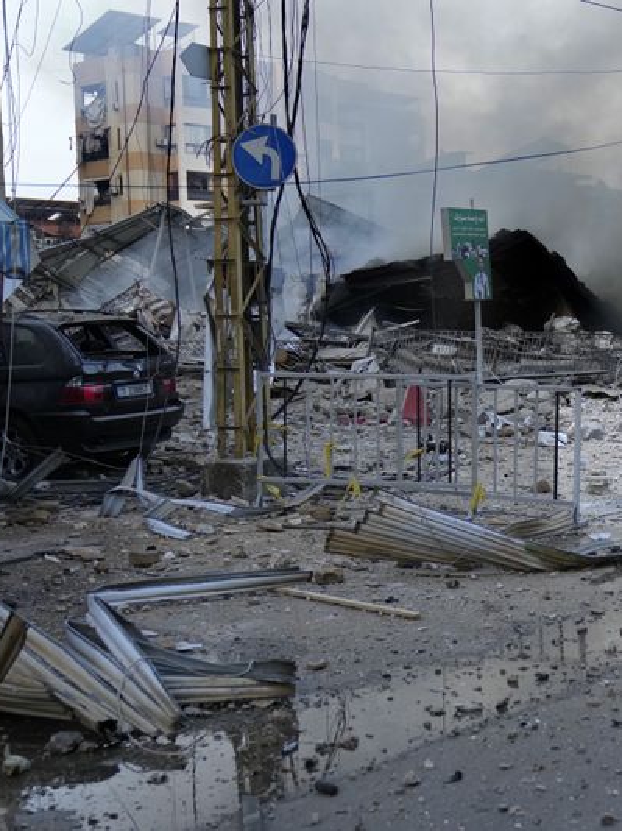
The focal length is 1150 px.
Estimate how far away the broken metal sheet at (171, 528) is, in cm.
875.8
